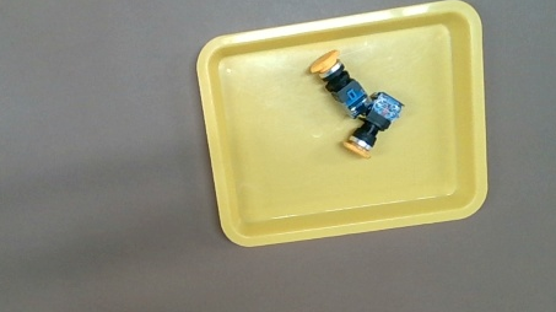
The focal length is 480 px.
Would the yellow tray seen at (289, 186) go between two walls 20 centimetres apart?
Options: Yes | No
No
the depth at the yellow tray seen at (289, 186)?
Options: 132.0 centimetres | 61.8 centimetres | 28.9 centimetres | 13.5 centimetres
61.8 centimetres
